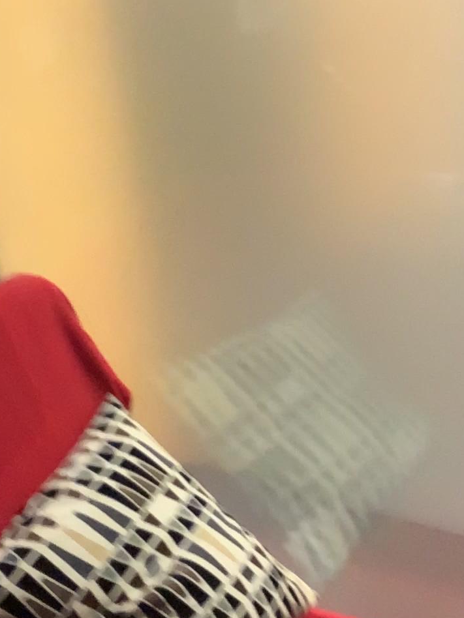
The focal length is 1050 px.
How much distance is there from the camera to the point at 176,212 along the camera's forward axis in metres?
1.74

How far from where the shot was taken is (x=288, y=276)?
1.75 m

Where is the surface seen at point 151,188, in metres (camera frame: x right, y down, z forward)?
(-0.13, -0.20, 1.73)

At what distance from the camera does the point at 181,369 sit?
5.70 ft

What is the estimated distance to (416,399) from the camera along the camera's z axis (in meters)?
1.77

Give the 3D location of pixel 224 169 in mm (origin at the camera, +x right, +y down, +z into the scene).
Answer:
(-11, -229, 1740)

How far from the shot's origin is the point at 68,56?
1718 mm

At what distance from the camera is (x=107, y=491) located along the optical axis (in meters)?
1.49

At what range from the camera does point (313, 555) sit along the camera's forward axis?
1.73 meters

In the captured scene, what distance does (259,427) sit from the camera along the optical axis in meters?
1.71

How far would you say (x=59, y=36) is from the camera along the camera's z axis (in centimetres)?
171
